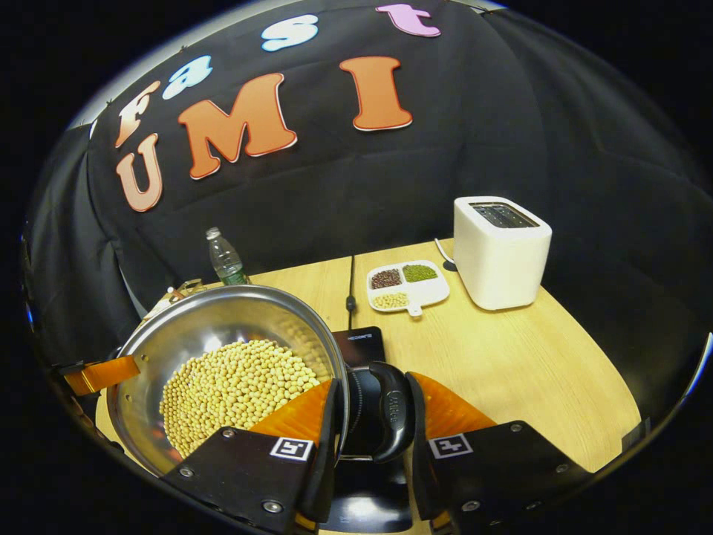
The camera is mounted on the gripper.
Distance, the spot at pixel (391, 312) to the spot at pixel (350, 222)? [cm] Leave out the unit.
35.2
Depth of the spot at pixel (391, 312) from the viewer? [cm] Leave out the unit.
40.2
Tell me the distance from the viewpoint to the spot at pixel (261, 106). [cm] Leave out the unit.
46.2
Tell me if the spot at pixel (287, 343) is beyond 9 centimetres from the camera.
Yes
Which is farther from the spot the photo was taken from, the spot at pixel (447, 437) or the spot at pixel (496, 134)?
spot at pixel (496, 134)
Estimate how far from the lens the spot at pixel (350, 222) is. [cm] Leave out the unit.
65.6
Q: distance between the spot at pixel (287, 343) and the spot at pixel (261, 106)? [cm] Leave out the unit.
65.7
